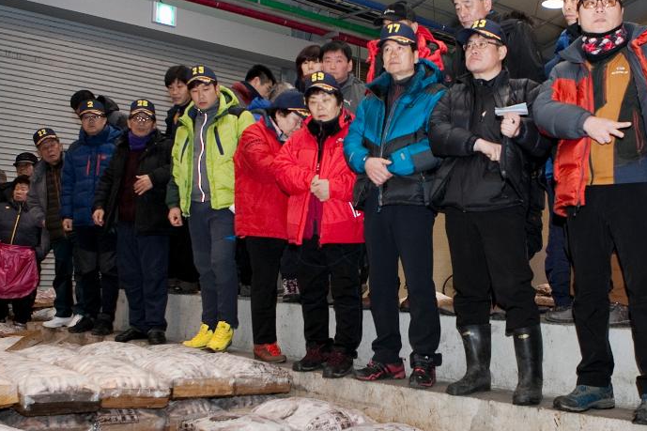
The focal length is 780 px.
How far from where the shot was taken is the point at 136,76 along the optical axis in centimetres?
1245

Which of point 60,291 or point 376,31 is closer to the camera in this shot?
point 60,291

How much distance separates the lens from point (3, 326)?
7.11m

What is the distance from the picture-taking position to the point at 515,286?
3.52 meters

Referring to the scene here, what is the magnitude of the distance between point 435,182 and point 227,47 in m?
9.35

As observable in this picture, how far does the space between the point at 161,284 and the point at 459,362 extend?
2.76 metres

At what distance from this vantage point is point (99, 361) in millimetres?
4071

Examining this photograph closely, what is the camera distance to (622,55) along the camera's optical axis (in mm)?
3228

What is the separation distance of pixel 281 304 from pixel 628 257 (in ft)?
9.62

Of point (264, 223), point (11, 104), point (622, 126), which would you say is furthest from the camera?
point (11, 104)

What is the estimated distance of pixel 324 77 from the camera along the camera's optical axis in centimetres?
476

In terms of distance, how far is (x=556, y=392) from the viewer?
146 inches

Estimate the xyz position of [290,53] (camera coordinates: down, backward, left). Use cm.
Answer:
(-269, -1320, 52)

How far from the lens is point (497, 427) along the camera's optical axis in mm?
3456

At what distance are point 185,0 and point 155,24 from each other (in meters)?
0.67

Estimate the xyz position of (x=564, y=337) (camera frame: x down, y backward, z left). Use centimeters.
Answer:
(59, -367, -117)

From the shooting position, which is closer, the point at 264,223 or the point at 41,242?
the point at 264,223

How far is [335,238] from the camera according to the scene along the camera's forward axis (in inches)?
176

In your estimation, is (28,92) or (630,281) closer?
(630,281)

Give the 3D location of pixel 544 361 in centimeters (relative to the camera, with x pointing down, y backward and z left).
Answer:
(73, -377, -110)

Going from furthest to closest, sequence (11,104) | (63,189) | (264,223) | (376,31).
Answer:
1. (376,31)
2. (11,104)
3. (63,189)
4. (264,223)

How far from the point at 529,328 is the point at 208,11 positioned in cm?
1052

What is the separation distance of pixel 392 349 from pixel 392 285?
0.36 metres
